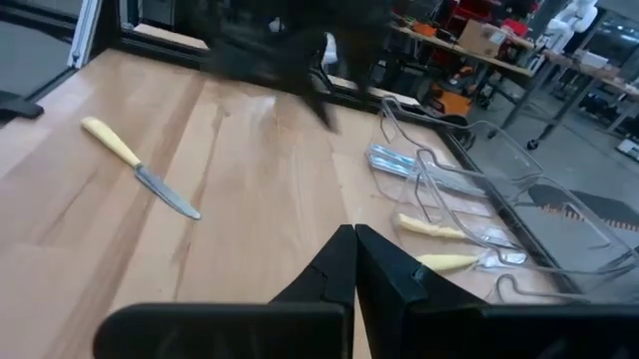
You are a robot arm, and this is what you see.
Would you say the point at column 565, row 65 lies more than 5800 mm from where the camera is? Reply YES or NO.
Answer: NO
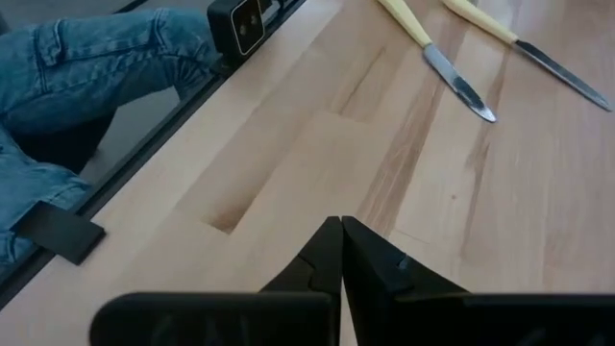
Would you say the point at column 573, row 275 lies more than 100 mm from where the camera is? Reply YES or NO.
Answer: YES
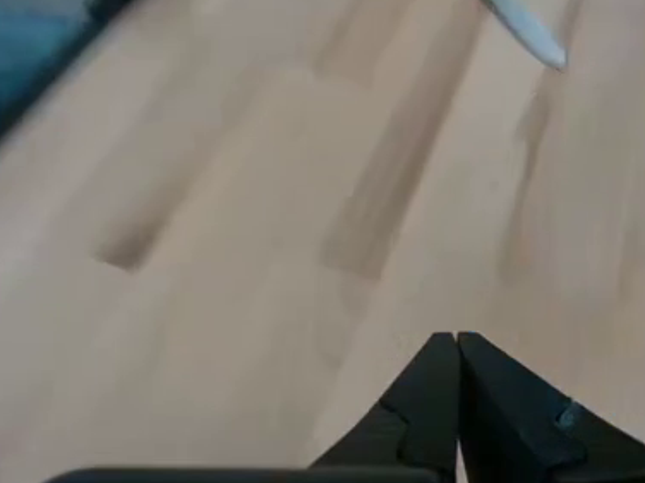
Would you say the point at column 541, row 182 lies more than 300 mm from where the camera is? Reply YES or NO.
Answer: NO
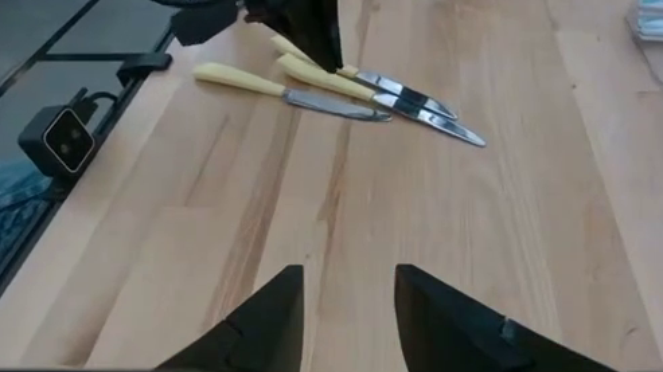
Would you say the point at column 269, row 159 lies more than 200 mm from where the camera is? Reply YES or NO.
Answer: YES
